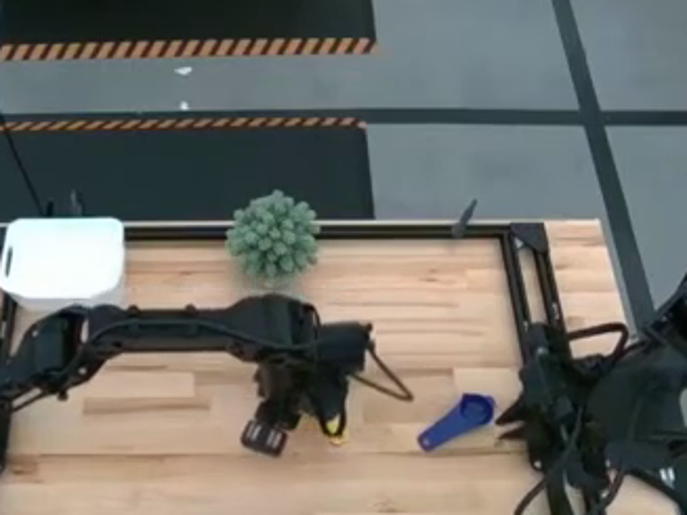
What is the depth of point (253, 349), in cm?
73.4
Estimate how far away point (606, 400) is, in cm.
57.1
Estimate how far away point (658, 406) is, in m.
0.547
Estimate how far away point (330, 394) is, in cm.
85.9
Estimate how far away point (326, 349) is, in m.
0.793
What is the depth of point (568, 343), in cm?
73.2
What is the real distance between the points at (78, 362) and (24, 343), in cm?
10.6
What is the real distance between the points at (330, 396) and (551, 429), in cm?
27.0
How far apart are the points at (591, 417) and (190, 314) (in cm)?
42.5
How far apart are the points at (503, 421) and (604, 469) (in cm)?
12.3
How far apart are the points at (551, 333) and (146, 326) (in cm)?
43.7
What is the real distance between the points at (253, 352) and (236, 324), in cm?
3.5
